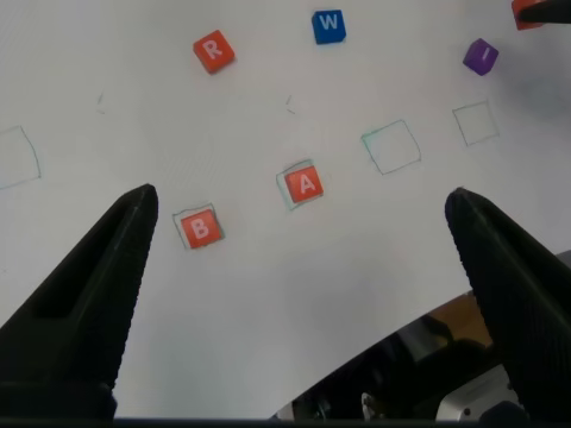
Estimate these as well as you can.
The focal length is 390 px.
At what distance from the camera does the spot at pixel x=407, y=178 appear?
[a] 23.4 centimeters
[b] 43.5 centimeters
b
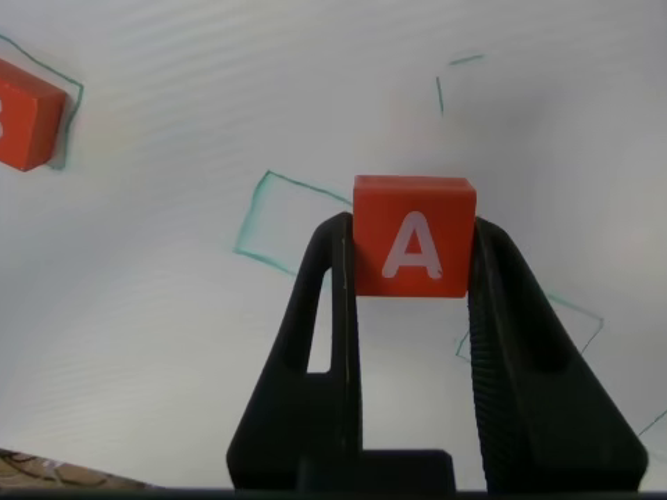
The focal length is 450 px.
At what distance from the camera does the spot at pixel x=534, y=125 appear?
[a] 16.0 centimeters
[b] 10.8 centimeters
a
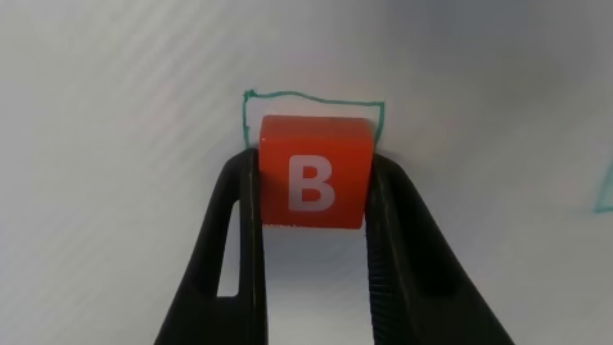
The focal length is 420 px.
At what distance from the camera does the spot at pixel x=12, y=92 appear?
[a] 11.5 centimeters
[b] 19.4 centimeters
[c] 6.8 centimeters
a
